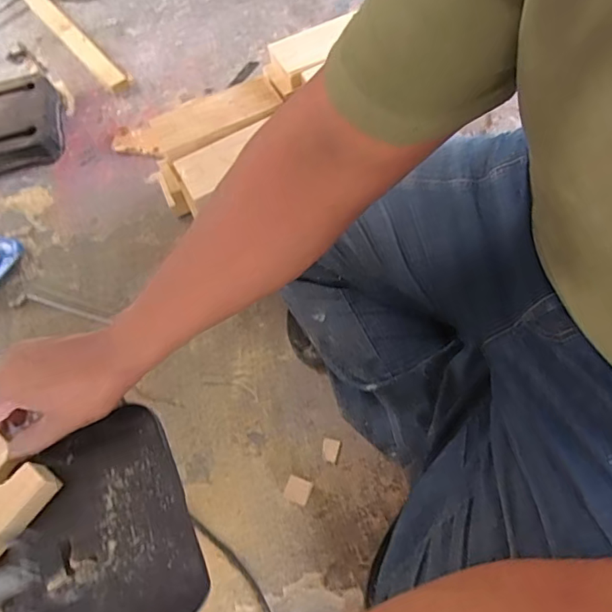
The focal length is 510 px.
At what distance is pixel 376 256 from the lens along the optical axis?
518 millimetres

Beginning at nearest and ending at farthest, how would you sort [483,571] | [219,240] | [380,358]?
1. [483,571]
2. [219,240]
3. [380,358]

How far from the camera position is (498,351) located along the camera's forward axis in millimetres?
420

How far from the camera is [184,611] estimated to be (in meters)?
0.410

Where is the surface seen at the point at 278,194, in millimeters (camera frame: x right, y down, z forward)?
(-19, -79, 363)

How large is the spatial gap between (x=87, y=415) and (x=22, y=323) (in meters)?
0.392

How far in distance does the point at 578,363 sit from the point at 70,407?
39.9cm

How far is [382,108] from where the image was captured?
28.6cm

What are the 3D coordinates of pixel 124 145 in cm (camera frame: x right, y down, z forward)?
(-29.9, -26.8, 87.1)

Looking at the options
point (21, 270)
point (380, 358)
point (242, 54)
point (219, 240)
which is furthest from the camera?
point (242, 54)

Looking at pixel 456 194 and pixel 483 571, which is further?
pixel 456 194

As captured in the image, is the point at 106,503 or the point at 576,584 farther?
the point at 106,503

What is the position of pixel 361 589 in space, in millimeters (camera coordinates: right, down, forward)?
(61, 306, 557)

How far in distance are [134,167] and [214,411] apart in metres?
0.445

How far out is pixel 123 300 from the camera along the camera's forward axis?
73.9cm

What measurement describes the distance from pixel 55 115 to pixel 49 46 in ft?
0.756

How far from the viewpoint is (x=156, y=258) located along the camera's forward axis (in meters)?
0.768

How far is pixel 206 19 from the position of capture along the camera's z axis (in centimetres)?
98.6

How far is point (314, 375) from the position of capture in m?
0.666

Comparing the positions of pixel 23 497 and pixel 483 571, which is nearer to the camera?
pixel 483 571

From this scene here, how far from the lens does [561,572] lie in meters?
0.275

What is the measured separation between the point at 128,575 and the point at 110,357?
0.578 feet

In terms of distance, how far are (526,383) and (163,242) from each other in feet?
1.881
